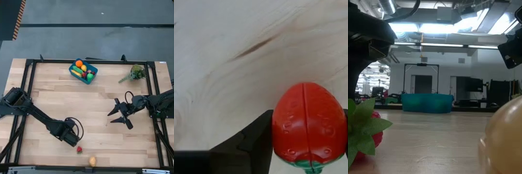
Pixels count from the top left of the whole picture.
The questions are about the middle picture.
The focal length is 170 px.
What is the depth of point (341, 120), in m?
0.084
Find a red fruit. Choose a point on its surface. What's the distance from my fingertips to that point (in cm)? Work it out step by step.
Where the fingertips would meet: pixel (302, 116), depth ≈ 11.0 cm
Red fruit: pixel (309, 128), depth ≈ 7.6 cm
Ahead = object depth − fingertip depth = 7.6 − 11.0 = -3.4 cm
Right of the fingertips ≈ 0.0 cm
Down from the fingertips ≈ 0.0 cm
Straight-line distance = √(ahead² + right² + down²) = √((-3.4)² + 0.0² + 0.0²) = 3.4 cm
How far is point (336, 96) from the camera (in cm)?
11.6
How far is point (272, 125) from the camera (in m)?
0.086
